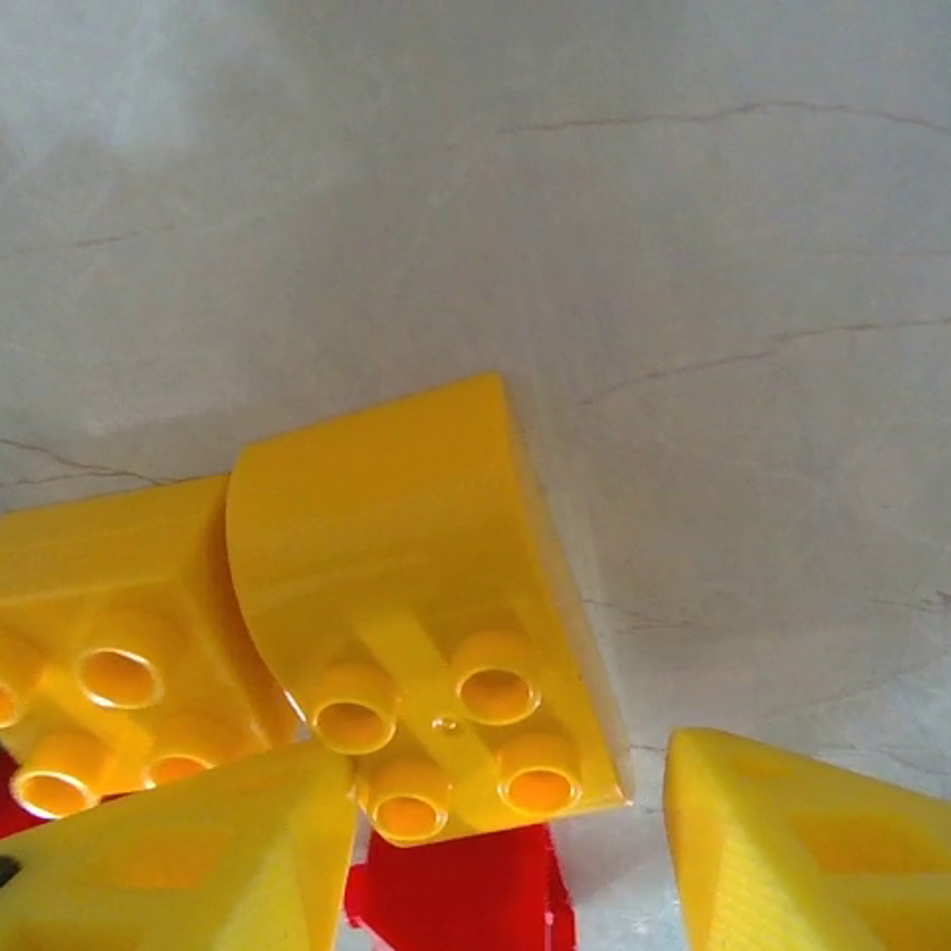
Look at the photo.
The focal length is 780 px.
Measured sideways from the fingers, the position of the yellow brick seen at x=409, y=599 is one centimetre to the left.
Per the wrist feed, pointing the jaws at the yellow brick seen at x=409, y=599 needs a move up.
